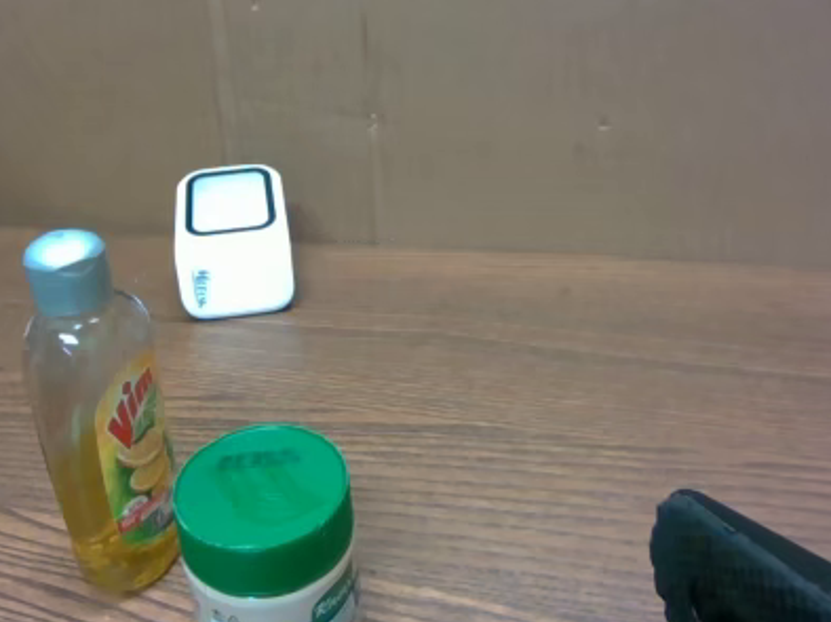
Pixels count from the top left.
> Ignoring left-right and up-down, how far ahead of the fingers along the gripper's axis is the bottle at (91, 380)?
15.6 cm.
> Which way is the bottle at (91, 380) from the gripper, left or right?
Left.
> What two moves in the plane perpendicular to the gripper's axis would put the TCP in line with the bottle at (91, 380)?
9.4 cm to the left, then 8.1 cm down.
